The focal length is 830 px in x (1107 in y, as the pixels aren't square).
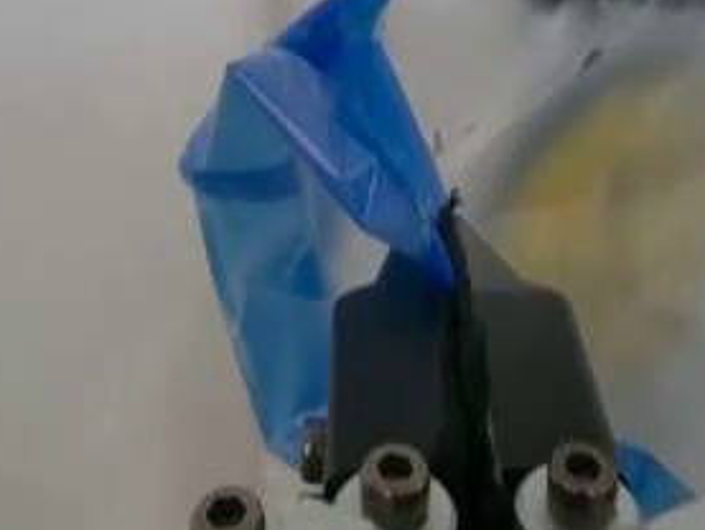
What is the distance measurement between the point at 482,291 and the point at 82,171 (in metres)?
0.24

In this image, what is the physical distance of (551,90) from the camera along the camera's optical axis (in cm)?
30.7

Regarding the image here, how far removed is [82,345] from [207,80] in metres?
0.10

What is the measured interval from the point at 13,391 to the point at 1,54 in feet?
0.36

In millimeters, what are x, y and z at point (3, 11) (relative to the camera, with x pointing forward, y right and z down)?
(291, -122, -67)

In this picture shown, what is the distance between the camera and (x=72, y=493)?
374 millimetres

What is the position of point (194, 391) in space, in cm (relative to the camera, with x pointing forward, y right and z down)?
(37.2, -7.1, 4.2)

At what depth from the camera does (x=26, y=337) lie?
0.34 meters

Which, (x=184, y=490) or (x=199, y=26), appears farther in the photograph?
(x=184, y=490)

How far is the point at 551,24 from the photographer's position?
0.30m

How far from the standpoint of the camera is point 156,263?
13.60 inches

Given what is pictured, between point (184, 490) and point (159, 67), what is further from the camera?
point (184, 490)

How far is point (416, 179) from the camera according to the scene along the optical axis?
12.3 cm

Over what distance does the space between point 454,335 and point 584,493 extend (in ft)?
0.10

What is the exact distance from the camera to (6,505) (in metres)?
0.37

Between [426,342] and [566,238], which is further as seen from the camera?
[566,238]

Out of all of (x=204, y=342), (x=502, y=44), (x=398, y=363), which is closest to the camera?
(x=398, y=363)

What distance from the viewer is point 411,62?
304mm

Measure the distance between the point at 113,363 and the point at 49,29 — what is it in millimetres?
112

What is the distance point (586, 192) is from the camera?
329mm

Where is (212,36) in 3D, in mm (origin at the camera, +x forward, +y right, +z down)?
(317, -54, -65)

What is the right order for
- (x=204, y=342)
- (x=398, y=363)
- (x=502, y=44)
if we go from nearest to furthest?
(x=398, y=363) < (x=502, y=44) < (x=204, y=342)

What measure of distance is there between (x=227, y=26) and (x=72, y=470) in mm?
165
